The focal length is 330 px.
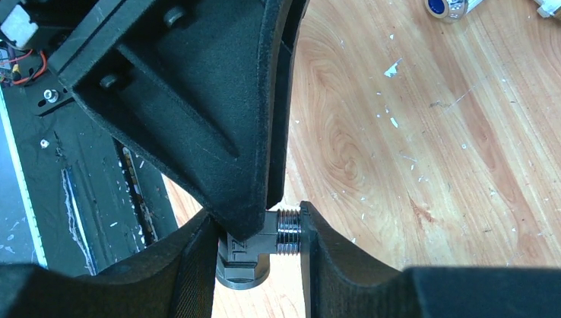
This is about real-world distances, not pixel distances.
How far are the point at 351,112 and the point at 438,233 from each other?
0.382ft

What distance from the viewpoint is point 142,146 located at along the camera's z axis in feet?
0.342

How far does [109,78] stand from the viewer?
0.097 meters

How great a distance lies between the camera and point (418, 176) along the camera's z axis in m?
0.256

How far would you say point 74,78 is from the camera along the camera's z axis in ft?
0.299

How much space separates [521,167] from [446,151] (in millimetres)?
51

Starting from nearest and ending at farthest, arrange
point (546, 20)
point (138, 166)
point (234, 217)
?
point (234, 217) < point (546, 20) < point (138, 166)

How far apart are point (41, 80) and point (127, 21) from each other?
33.9cm

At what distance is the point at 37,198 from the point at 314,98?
0.307 metres

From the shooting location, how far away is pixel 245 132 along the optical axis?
0.104 m

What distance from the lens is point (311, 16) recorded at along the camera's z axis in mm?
287

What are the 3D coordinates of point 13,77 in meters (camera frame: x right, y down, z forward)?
(-0.295, -0.089, 0.355)

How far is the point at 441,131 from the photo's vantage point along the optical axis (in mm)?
254

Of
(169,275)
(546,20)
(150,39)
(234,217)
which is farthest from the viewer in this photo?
(546,20)

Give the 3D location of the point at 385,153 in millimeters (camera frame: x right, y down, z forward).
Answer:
(84, -4, 263)

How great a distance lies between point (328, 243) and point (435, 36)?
23.3 centimetres

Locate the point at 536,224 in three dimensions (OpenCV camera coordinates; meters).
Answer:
(0.183, 0.047, 0.234)

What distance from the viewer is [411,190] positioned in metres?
0.256

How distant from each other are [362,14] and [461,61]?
3.43 inches

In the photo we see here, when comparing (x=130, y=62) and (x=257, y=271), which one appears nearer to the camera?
(x=130, y=62)

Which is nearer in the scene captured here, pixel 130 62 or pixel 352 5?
pixel 130 62

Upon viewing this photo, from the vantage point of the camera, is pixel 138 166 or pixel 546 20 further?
pixel 138 166

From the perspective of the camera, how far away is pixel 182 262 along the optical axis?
81 mm
